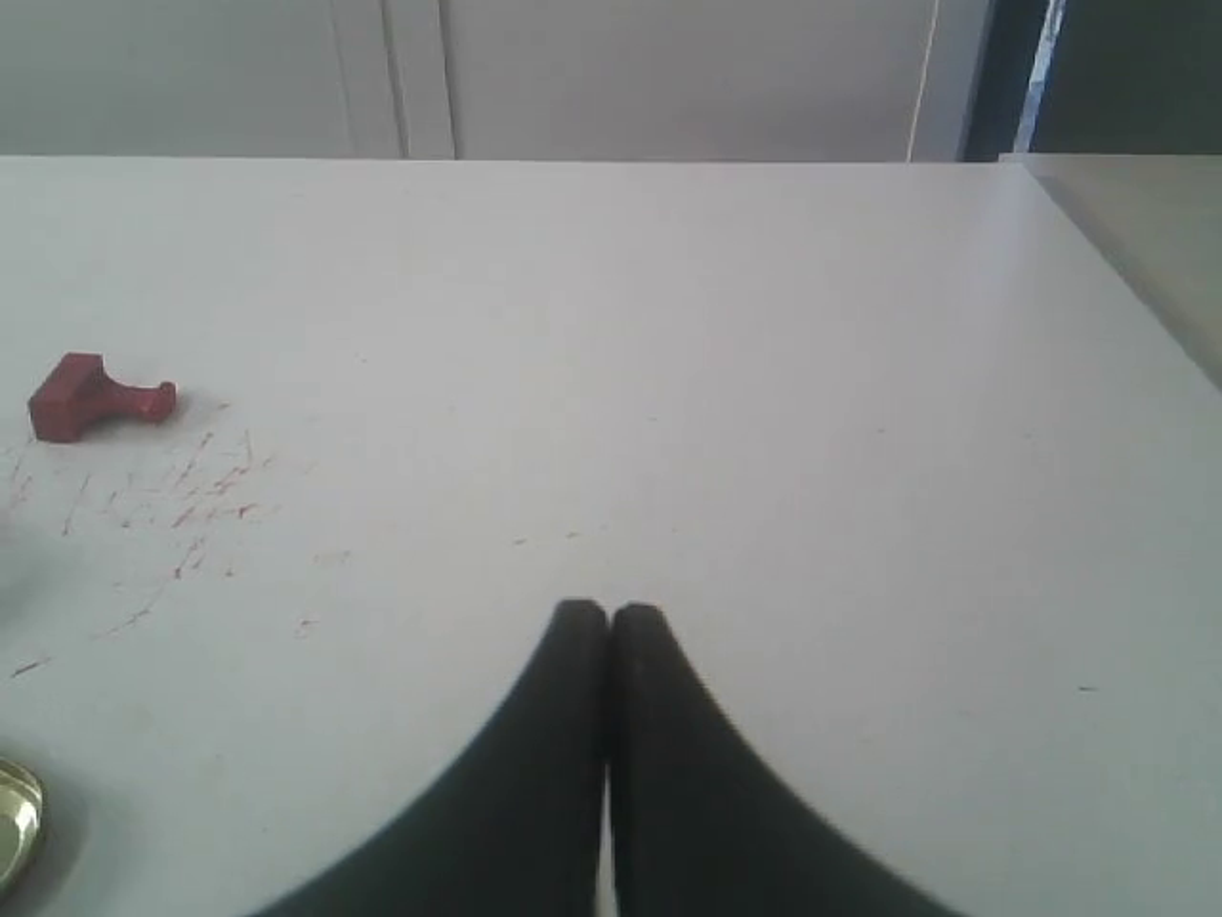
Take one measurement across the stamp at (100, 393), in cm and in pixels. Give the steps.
Physical size ≈ 3.3 cm
Edges: (92, 354), (107, 423)
Apparent size = sqrt((107 - 92)^2 + (423 - 354)^2) = 71 px
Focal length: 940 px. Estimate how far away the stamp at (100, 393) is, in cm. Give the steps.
Distance = focal length * physical size / apparent size = 940 * 3.3 / 71 = 43.7 cm
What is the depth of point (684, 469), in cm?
40.3
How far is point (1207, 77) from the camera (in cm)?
75.6
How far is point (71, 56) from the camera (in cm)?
83.4
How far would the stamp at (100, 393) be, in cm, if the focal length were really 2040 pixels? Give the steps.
Distance = focal length * physical size / apparent size = 2040 * 3.3 / 71 = 94.8 cm
